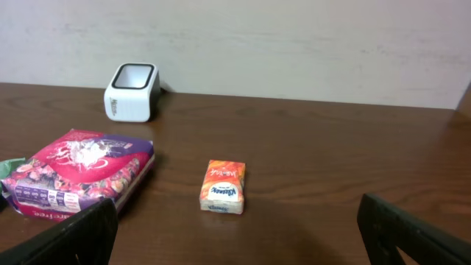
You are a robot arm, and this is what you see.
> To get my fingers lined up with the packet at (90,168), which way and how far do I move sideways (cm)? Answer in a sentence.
The TCP must translate sideways to align with the packet at (90,168), by 16.7 cm left.
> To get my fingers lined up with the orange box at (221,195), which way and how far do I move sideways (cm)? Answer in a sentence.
The TCP must translate sideways to align with the orange box, by 1.5 cm left.
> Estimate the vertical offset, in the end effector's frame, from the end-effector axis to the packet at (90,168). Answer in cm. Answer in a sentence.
The up/down move of the end effector in its own frame that lines it up with the packet at (90,168) is 8.2 cm down.
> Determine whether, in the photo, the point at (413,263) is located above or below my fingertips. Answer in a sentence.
In the photo, the point at (413,263) is below the fingertips.
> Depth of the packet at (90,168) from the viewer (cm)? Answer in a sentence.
The depth of the packet at (90,168) is 27.6 cm.
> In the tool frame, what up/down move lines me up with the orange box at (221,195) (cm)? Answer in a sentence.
The TCP, moving up or down in the gripper frame to center on the orange box at (221,195), needs to go 11.8 cm down.
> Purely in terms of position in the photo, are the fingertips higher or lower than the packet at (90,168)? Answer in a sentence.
In the photo, the fingertips appear lower than the packet at (90,168).
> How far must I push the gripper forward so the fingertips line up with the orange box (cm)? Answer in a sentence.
The fingertips would draw even with the orange box after a forward move of 15.7 cm.
